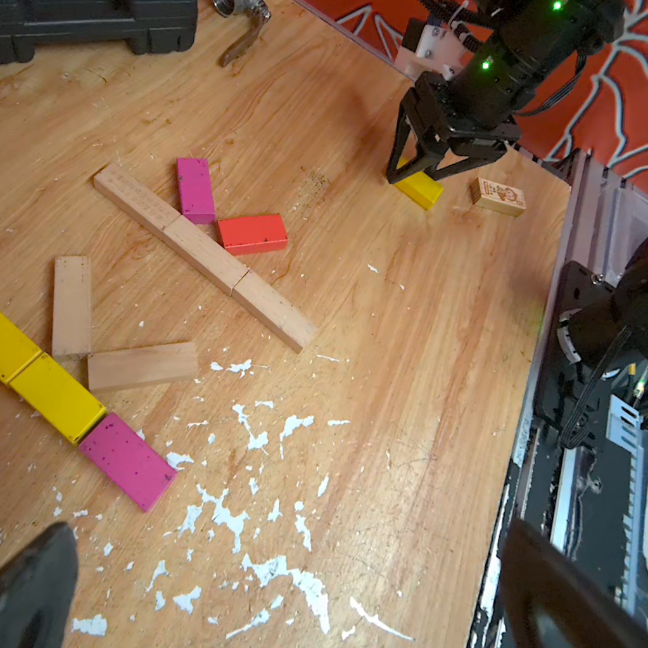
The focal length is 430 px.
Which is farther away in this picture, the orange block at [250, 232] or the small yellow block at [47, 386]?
the orange block
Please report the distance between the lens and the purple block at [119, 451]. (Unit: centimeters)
28.0 cm
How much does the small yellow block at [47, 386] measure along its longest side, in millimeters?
59 mm
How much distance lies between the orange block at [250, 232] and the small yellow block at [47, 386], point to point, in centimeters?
19.5 cm
